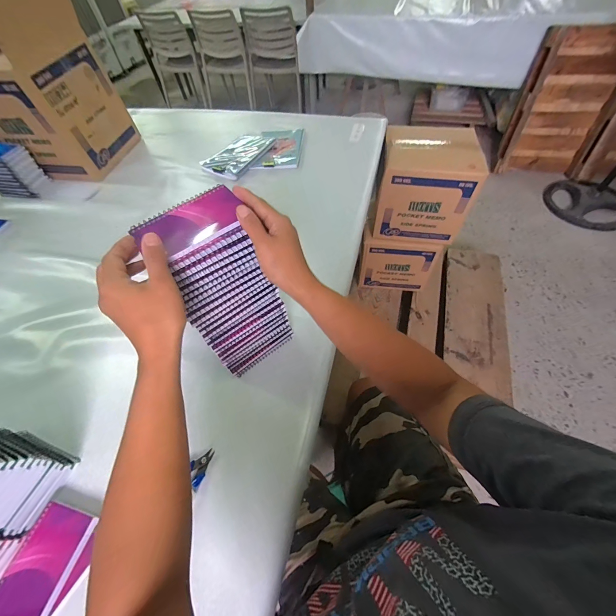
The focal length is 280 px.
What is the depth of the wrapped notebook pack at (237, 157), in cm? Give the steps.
Opposite edges: (216, 174), (274, 137)
Physical span ≈ 21.7 cm
Apparent span = √((274 − 216)² + (174 − 137)²) = 69 px
Distance = focal length × physical span / apparent span = 280 × 21.7 / 69 = 88.1 cm
